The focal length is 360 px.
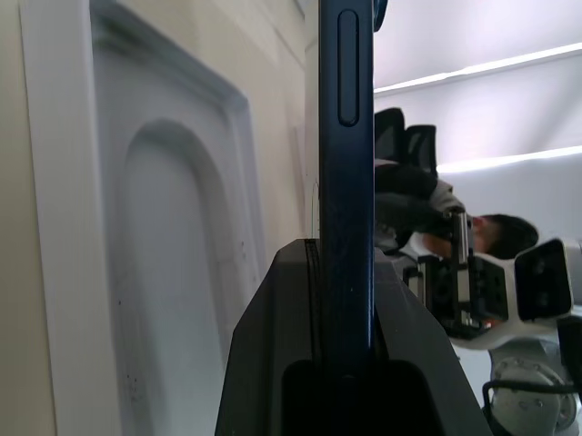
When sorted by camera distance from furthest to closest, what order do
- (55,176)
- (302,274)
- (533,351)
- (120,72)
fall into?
(533,351), (120,72), (55,176), (302,274)

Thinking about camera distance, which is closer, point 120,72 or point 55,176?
point 55,176

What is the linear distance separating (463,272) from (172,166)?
176 millimetres

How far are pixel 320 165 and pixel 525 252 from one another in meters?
0.214

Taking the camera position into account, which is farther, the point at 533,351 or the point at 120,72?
the point at 533,351

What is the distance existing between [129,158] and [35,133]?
0.034 metres

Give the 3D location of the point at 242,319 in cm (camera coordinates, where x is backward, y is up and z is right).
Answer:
(-6.9, -1.9, -0.9)

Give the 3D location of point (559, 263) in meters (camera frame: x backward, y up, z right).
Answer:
(-0.201, -0.025, 0.152)

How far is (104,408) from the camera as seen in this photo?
99 millimetres

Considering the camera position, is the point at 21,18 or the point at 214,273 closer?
the point at 21,18

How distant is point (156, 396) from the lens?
12.2cm

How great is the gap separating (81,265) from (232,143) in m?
0.115

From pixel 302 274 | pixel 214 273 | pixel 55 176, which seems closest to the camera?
pixel 302 274

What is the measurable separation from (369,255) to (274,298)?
21mm

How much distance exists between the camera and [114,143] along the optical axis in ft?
0.386

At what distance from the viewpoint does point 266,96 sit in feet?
0.860

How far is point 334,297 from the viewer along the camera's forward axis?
0.061 meters

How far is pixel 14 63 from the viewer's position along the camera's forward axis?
0.090 m

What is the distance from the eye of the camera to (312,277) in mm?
74

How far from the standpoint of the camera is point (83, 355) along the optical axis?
0.314 ft

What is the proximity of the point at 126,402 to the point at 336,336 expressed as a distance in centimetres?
8.4

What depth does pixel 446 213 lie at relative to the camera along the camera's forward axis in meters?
0.230

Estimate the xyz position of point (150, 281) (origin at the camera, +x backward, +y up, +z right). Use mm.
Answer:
(-129, -22, -51)
